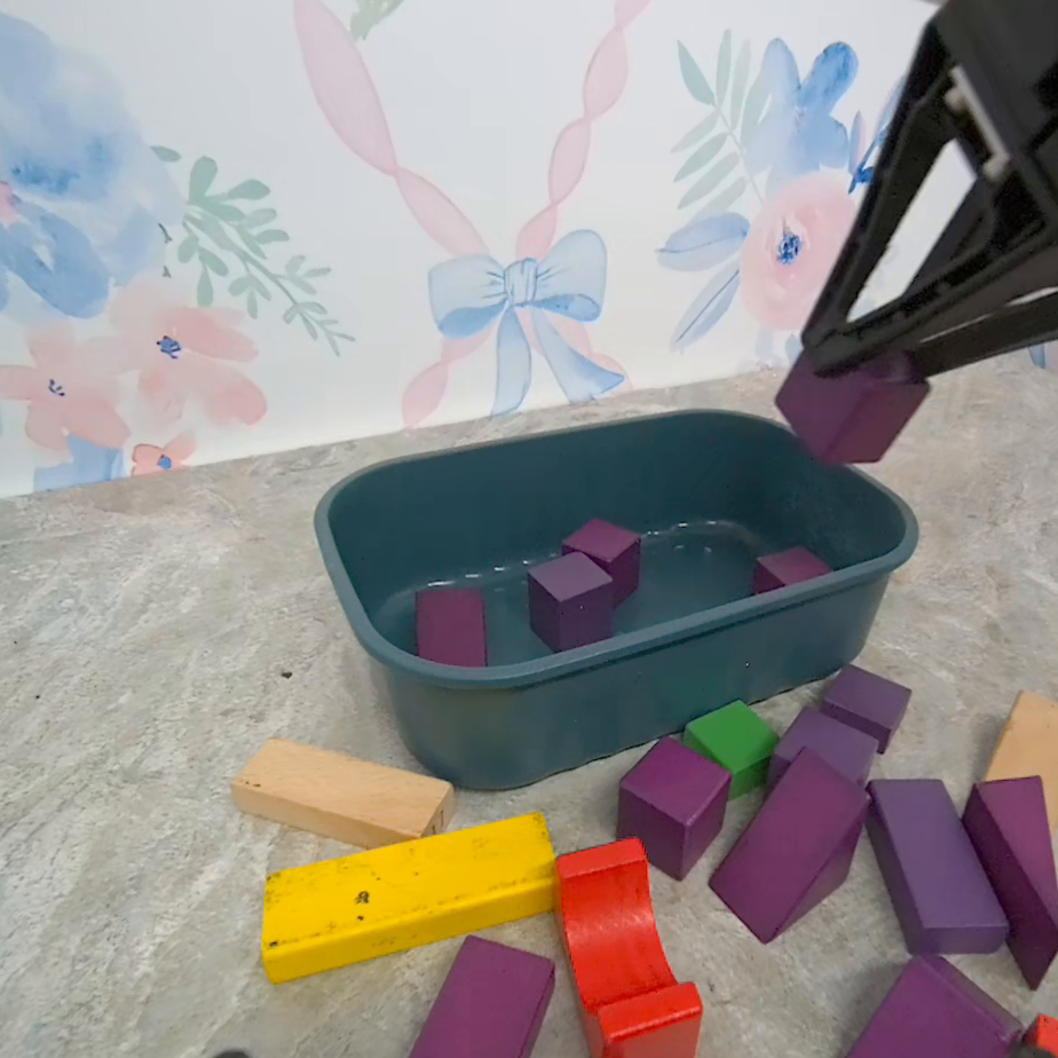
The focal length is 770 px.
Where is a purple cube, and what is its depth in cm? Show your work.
Location: (850, 416)
Opposite edges: (797, 360), (898, 434)
Size in the image = √((898 − 797)² + (434 − 360)²) = 125 px
Actual size ≈ 3.6 cm
Distance = focal length × actual size ÷ size in the image = 770 × 3.6 ÷ 125 = 22.2 cm
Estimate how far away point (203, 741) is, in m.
0.305
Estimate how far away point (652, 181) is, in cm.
57.9
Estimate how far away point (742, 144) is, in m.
0.600
